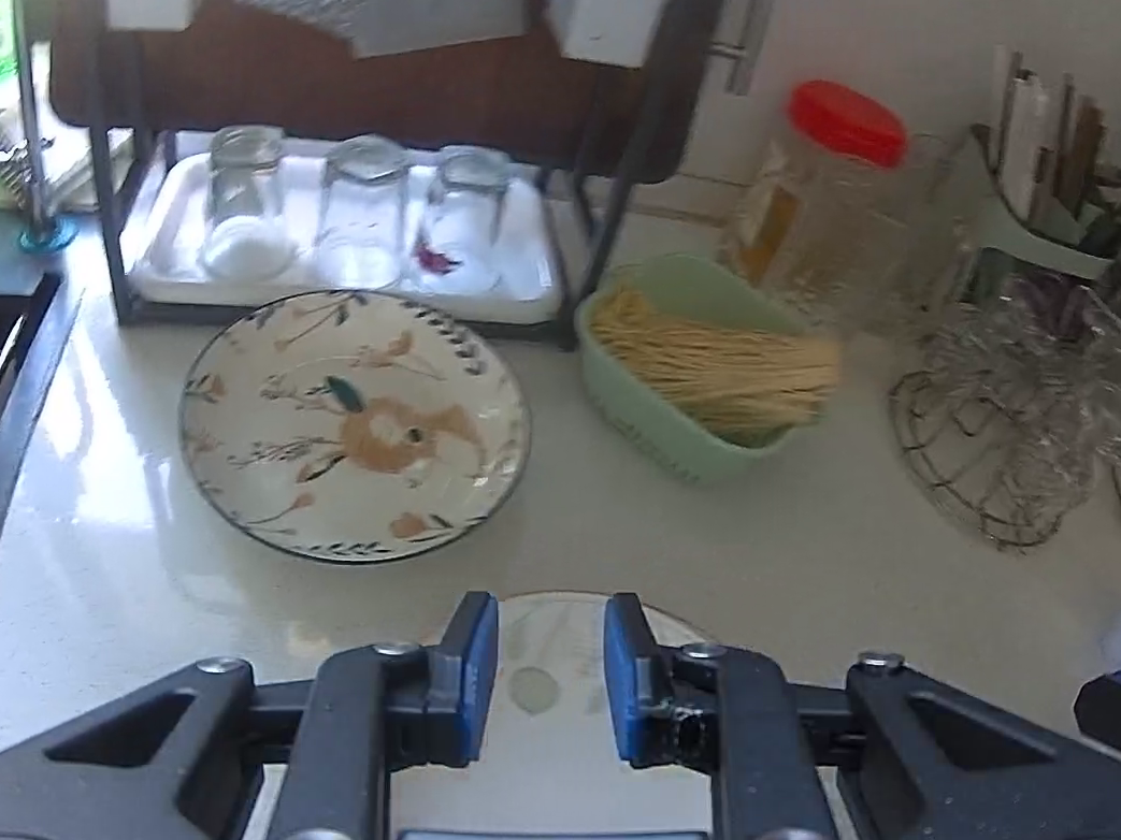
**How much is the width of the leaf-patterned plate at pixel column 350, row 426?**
7.2 inches

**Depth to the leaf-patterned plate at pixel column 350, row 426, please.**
17.2 inches

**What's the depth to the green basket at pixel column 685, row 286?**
20.2 inches

